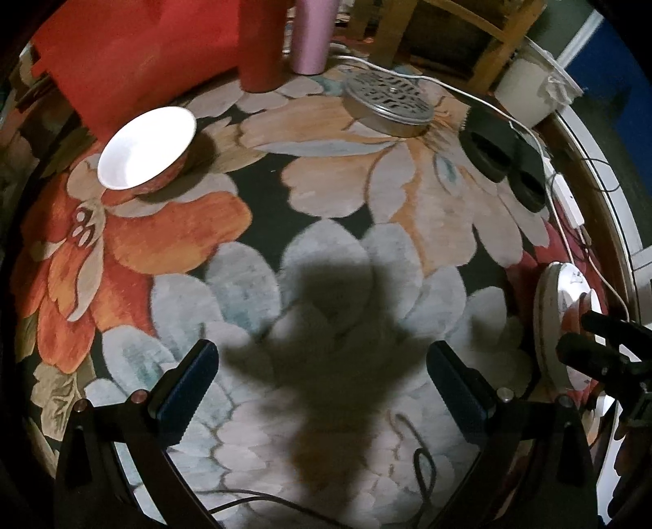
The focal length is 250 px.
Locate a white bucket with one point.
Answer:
(534, 92)

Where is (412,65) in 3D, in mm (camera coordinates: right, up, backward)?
(200, 477, -407)

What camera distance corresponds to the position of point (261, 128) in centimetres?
26.2

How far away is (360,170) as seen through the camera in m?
0.265

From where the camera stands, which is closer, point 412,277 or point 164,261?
point 164,261

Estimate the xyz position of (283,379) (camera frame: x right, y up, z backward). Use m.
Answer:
(-0.034, -0.087, -0.188)

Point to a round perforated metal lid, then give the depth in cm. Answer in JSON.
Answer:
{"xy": [388, 101], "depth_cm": 26.9}

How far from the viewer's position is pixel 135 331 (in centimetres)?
17.3

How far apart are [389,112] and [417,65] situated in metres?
0.355

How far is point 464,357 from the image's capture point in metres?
0.221

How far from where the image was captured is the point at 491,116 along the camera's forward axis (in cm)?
30.0

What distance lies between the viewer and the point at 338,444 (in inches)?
7.01

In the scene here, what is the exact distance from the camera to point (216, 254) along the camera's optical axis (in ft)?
0.684

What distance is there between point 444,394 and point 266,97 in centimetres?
37.7

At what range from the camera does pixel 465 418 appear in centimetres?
6.9

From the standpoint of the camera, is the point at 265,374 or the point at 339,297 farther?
the point at 339,297

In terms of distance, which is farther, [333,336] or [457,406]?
[333,336]

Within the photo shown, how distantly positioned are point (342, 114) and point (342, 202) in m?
0.151

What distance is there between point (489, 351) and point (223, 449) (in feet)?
0.931
